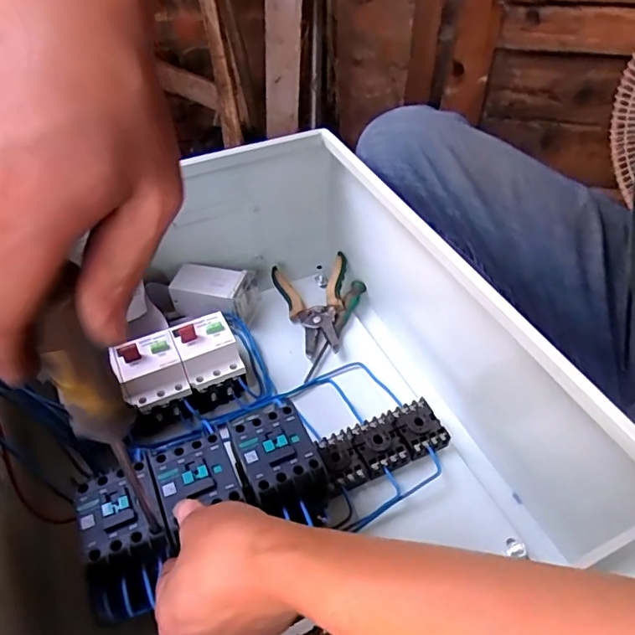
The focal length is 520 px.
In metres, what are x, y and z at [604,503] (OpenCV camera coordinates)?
(0.245, 0.159, 0.448)

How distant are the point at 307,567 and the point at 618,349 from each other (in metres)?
0.356

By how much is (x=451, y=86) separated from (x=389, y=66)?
0.209 m

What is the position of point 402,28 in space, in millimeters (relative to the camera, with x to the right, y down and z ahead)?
(192, -651, 1183)

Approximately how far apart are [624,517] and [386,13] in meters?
1.111

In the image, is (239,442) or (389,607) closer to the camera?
(389,607)

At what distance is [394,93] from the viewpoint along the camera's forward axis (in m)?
1.327

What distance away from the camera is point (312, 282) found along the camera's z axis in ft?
2.228

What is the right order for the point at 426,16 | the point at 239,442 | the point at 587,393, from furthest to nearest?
the point at 426,16, the point at 239,442, the point at 587,393

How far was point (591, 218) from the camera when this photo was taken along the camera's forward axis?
500mm

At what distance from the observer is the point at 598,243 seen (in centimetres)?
49.2

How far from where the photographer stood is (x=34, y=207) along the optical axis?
6.08 inches

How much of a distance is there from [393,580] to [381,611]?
0.013m

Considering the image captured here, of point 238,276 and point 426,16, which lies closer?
point 238,276

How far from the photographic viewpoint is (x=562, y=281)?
498 millimetres

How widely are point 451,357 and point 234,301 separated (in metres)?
0.254

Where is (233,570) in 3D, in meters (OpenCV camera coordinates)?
(-0.044, 0.131, 0.272)

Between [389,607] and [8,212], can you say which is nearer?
[8,212]

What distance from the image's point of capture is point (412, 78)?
4.117 ft

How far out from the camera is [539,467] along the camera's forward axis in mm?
496

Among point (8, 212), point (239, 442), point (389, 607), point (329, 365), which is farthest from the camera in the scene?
point (329, 365)

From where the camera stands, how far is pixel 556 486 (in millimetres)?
477

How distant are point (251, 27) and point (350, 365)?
1.112m
